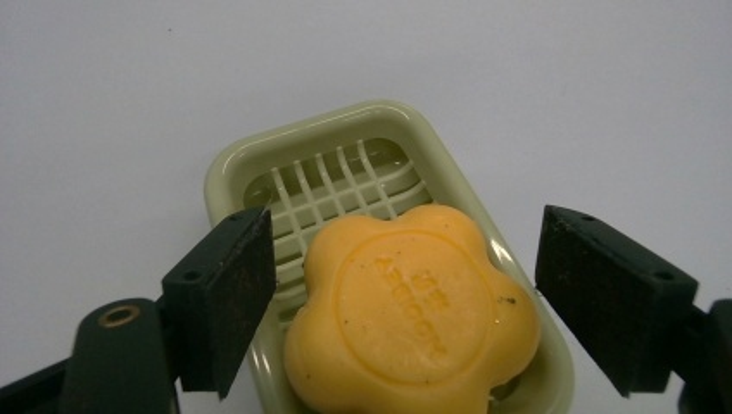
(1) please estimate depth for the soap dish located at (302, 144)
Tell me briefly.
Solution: Looks like 141 mm.
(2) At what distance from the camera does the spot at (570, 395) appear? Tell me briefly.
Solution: Somewhere near 102 mm.
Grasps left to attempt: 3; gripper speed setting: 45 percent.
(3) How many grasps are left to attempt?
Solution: There are 3 grasps left to attempt.
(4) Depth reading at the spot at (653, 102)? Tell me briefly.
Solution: Its depth is about 196 mm.
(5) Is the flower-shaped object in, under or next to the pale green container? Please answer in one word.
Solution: In
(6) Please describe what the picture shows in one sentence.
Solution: The picture shows an orange-yellow, flower-shaped bar of soap resting in a pale green soap dish on a plain light surface, with dark gripper fingers on either side.
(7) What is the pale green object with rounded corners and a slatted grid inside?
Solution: It is a soap dish.
